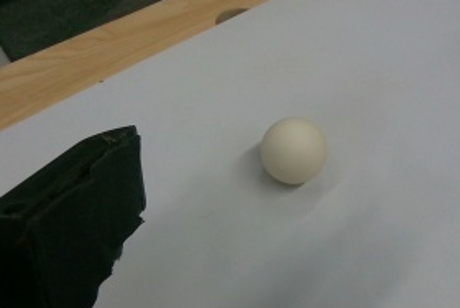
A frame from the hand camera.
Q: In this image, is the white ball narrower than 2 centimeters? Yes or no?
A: no
